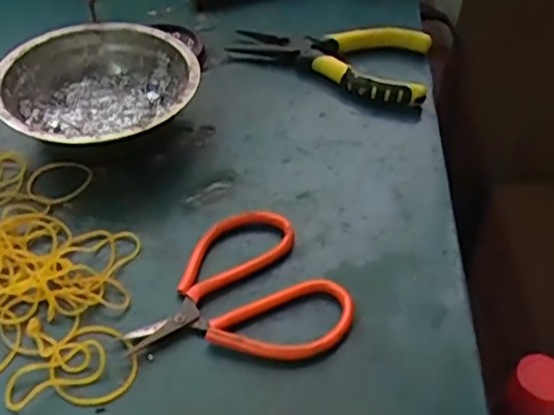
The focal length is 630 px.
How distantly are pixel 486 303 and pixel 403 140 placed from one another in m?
0.740

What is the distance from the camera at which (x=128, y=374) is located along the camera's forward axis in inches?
11.76

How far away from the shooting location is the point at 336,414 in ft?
0.955

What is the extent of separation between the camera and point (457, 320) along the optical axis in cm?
32.9

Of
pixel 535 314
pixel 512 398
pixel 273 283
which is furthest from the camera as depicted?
pixel 535 314

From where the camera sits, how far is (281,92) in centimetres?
45.5

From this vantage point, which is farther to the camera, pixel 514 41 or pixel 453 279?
pixel 514 41

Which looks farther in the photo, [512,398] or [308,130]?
[512,398]

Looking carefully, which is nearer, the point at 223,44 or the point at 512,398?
the point at 223,44

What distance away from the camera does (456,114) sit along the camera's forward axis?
0.843 m

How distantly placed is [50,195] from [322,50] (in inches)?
8.59

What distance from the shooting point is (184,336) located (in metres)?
0.313

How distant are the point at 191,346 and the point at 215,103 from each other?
190 mm

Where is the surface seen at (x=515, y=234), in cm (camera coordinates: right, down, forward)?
(35.3, 3.9, 94.6)

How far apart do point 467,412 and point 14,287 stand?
0.232 meters

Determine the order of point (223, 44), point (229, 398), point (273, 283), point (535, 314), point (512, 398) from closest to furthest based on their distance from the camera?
point (229, 398) → point (273, 283) → point (223, 44) → point (512, 398) → point (535, 314)

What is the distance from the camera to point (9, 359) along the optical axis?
0.300 meters

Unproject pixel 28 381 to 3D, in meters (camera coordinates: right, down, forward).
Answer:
(-0.115, 0.081, 0.291)

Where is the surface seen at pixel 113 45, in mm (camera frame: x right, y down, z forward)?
(-114, -113, 437)

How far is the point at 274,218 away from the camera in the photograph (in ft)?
1.187

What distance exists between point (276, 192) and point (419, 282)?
4.01 inches

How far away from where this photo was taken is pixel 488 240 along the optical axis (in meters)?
0.970

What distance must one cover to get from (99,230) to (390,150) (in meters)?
0.190
